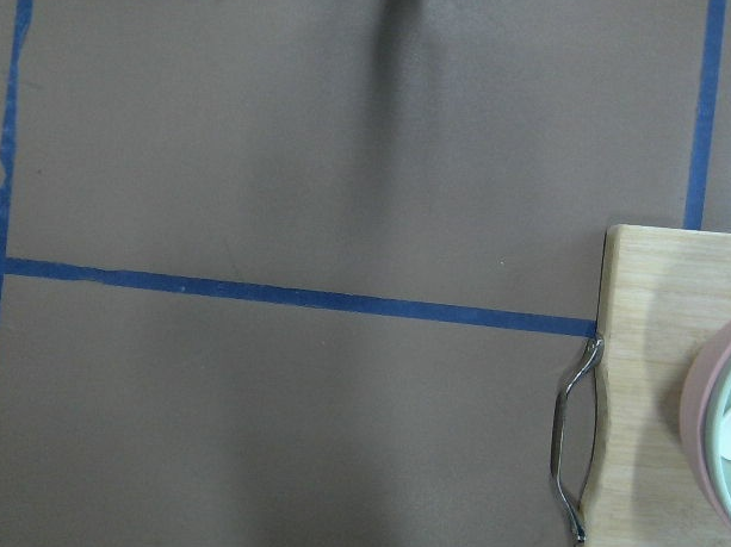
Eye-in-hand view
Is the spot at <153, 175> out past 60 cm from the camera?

no

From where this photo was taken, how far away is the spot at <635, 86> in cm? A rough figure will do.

31

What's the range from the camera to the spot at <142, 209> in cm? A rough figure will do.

33

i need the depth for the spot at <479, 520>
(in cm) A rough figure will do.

32

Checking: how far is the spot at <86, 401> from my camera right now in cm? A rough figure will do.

33

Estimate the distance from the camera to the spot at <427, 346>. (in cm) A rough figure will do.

32

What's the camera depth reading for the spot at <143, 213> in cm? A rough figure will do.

33

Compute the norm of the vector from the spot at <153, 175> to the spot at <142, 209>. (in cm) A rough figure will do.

2

